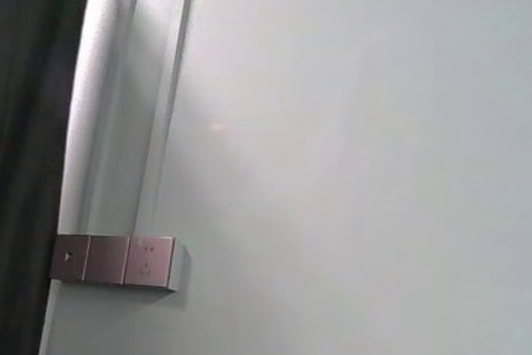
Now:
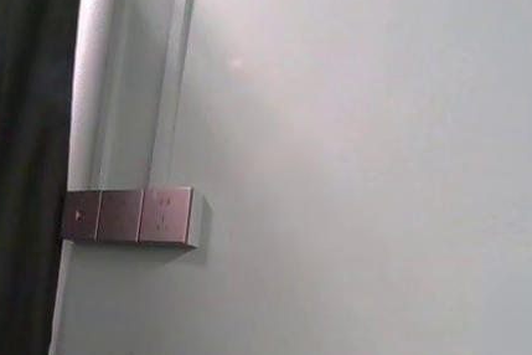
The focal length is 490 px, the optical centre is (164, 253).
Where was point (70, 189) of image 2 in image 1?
[60, 232]
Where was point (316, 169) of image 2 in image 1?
[284, 227]
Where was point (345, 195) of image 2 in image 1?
[309, 251]
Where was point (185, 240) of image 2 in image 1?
[166, 284]
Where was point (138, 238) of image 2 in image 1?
[123, 280]
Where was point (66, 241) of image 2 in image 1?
[54, 280]
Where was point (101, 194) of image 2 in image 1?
[89, 238]
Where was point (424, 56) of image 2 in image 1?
[377, 135]
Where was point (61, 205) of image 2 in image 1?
[51, 246]
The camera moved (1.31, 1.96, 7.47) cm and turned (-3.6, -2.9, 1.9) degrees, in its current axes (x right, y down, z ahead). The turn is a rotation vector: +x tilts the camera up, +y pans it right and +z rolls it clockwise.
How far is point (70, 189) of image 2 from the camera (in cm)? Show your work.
In image 1: (60, 232)
Lens distortion: small
Without the rotation = (60, 232) rotated by (3.6, 2.9, -1.9) degrees = (84, 204)
Disparity in y = 204 - 189 = 15 px
Pixels from centre = 204 - 253 = -49 px
Depth = (focal length · move down - pixels from centre · move ahead) / disparity = (490 · 1.96 - (-49) · 7.47) / 15 = (960.4 - (-366.03)) / 15 = 1326.43 / 15 = 88.4 cm
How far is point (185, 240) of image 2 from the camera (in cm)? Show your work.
In image 1: (166, 284)
Lens distortion: small
Without the rotation = (166, 284) rotated by (3.6, 2.9, -1.9) degrees = (191, 253)
Disparity in y = 253 - 240 = 13 px
Pixels from centre = 253 - 253 = 0 px
Depth = (focal length · move down - pixels from centre · move ahead) / disparity = (490 · 1.96 - 0 · 7.47) / 13 = (960.4 - 0) / 13 = 960.4 / 13 = 73.9 cm
